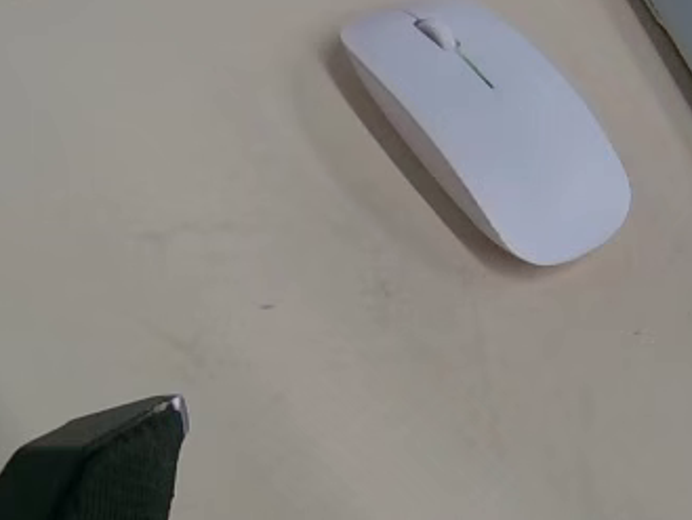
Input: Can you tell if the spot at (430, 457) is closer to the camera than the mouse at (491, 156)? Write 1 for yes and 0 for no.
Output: 1
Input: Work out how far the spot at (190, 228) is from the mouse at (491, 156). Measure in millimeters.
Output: 92 mm or so.
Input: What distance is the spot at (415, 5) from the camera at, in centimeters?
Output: I'd say 28.9 cm.
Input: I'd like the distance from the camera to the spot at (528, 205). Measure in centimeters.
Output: 24.7 cm, roughly.
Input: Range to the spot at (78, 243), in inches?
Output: About 9.1 in.
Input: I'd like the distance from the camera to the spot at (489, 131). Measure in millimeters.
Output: Close to 258 mm.
